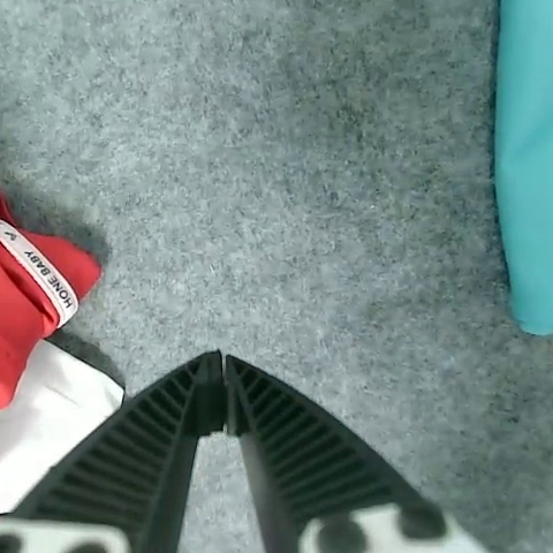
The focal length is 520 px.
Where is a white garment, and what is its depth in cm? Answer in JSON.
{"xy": [48, 425], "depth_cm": 21.7}
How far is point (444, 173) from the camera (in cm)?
21.4
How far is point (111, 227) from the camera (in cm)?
22.6
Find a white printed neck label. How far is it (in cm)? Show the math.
Location: (30, 271)
Edges: (3, 220), (72, 316)
Size in the image = sqrt((72 - 3)**2 + (316 - 220)**2) = 118 px
Real size ~ 4.8 cm
Depth = focal length * real size / size in the image = 520 * 4.8 / 118 = 21.2 cm
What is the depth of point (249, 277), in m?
0.23
